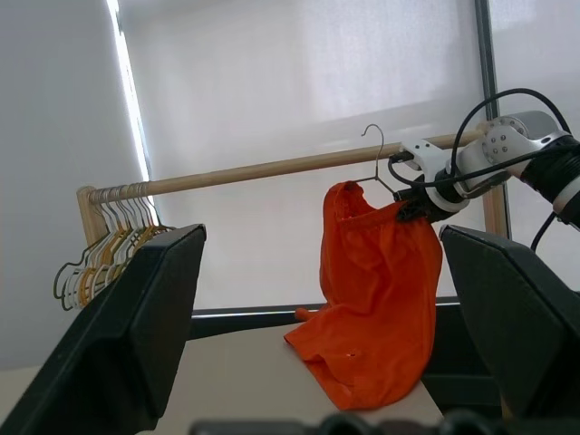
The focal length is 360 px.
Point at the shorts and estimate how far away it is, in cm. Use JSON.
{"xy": [373, 300], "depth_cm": 58.5}
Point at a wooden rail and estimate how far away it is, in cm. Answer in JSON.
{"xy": [272, 168], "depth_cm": 76.5}
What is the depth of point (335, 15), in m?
1.138
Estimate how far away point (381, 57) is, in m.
1.125
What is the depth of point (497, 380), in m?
0.077
